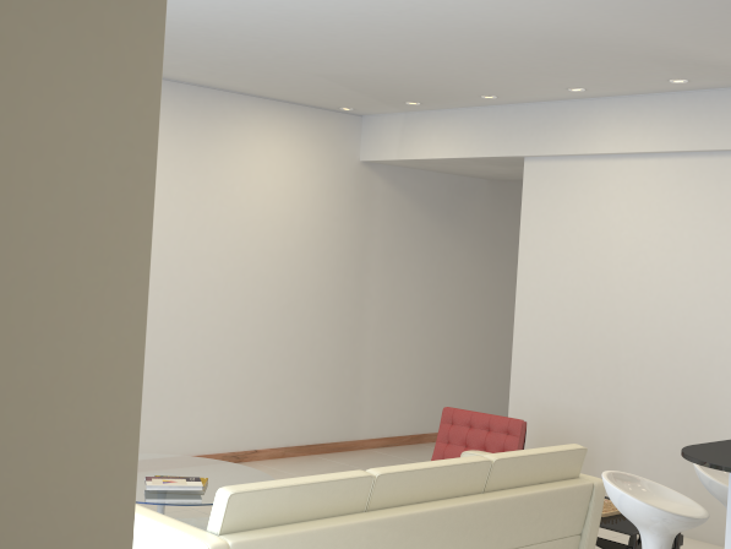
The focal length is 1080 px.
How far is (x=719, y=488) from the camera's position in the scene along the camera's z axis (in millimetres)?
4814

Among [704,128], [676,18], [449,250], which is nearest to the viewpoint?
[676,18]

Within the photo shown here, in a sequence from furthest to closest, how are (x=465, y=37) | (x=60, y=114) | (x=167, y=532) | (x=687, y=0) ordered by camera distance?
(x=465, y=37) → (x=687, y=0) → (x=167, y=532) → (x=60, y=114)

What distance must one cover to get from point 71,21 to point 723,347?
6441 millimetres

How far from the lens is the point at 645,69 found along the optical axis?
702cm

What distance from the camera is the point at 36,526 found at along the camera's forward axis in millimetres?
1963

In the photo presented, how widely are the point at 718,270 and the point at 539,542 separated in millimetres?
2951

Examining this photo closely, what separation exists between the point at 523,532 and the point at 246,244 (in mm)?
4664

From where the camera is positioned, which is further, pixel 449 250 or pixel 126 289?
pixel 449 250

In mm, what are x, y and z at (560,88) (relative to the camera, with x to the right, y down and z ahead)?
(1449, -1380, 8012)

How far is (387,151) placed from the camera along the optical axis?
394 inches

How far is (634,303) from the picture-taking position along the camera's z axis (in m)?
8.09

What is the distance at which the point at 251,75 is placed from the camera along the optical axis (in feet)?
27.4

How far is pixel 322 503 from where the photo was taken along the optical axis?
15.0 feet

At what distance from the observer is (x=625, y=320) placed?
815 cm

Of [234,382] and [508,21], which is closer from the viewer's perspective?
[508,21]

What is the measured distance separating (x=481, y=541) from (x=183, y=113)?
4.98m

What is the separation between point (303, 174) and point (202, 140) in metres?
1.11

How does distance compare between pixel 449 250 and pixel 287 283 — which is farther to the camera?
pixel 449 250

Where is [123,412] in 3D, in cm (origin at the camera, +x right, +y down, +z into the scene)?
(-46, 26, 207)

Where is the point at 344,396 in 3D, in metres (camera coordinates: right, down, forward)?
(-0.20, 1.16, 10.31)

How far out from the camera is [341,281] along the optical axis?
10200 mm

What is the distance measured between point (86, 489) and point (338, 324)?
818 cm
